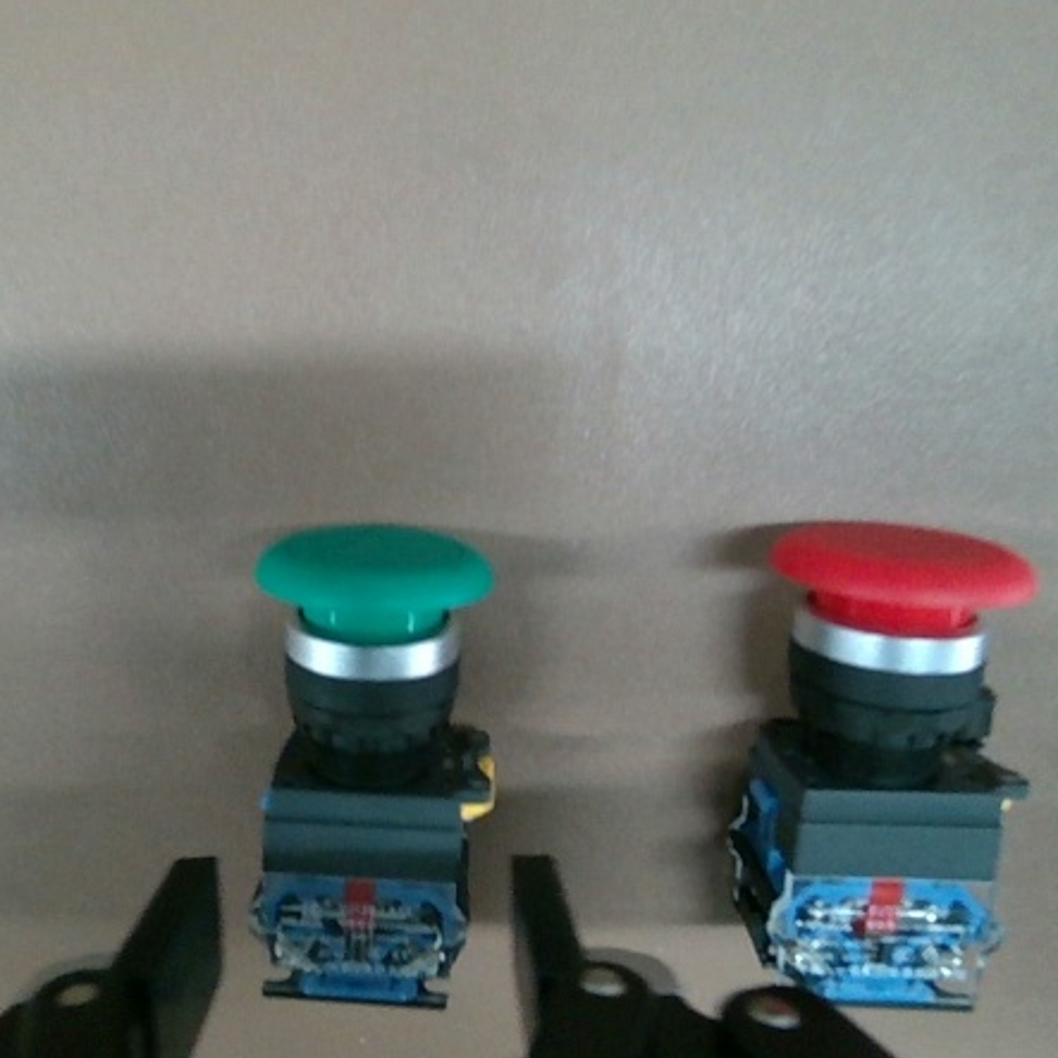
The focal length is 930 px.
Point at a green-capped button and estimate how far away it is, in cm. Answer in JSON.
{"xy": [361, 583], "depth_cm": 14.1}
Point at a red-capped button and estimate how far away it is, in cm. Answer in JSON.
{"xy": [887, 579], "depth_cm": 14.0}
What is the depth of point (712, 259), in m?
0.158
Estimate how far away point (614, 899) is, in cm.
18.2
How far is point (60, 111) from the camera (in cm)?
15.9
